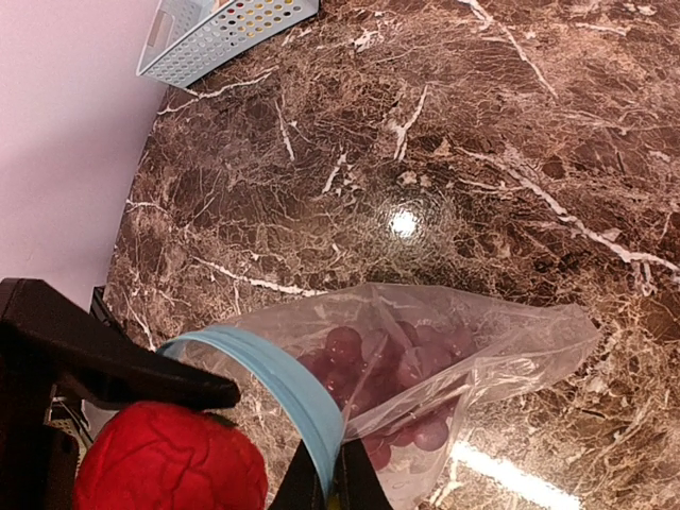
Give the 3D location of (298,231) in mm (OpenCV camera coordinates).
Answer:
(-29, -22, 328)

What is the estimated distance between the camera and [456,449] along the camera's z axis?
0.223m

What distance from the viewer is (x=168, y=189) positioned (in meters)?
0.479

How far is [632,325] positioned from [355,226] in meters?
0.220

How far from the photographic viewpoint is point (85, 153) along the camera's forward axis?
0.517 m

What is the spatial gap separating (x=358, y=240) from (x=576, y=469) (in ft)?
0.781

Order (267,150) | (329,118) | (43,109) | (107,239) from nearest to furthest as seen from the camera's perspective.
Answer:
(329,118), (267,150), (43,109), (107,239)

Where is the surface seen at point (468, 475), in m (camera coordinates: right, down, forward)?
(0.098, 0.156, 0.214)

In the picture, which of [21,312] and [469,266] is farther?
[469,266]

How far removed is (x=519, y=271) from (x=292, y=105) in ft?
0.888

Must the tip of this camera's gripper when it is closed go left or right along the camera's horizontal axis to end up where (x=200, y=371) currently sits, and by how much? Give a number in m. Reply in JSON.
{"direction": "left", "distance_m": 0.041}

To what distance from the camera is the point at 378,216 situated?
284 mm

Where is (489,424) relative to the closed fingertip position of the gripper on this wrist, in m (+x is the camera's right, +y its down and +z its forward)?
(0.108, 0.063, 0.120)

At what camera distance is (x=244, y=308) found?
356 millimetres

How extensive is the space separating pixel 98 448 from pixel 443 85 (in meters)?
0.310

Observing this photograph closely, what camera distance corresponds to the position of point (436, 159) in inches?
10.29

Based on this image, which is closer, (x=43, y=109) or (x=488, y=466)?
(x=488, y=466)

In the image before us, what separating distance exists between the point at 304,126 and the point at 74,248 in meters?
0.502

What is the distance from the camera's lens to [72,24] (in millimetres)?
411

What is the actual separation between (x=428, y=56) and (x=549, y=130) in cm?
12.4

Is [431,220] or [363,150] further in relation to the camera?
[363,150]

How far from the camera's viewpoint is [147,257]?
1.601 feet

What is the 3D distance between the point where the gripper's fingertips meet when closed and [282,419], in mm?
245

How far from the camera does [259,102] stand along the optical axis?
1.270 ft

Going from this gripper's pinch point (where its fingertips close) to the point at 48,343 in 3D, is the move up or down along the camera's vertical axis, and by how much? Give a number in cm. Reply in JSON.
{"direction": "up", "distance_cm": 2.7}

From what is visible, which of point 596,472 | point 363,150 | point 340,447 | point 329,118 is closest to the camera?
point 340,447

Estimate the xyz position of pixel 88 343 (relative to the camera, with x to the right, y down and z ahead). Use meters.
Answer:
(-0.070, 0.026, 0.088)
